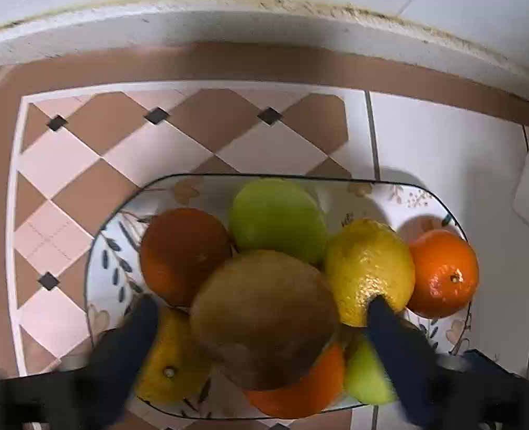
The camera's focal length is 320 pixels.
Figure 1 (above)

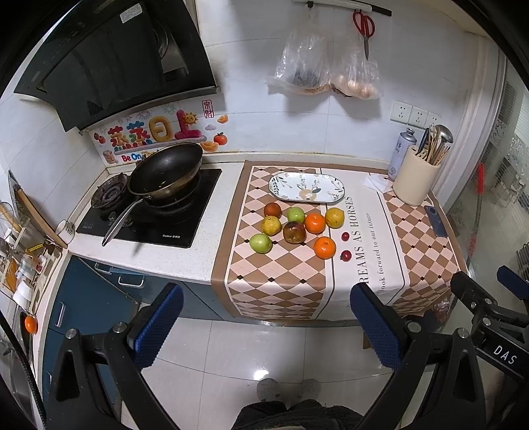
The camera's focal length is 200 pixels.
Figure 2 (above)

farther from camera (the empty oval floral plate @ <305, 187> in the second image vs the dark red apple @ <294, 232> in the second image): The empty oval floral plate.
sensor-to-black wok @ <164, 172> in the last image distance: 76 cm.
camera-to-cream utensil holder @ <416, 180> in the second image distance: 59 cm.
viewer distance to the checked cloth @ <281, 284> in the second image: 52 cm.
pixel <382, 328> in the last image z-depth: 7 cm.
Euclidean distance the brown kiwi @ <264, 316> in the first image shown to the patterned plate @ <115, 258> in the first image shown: 12 cm.
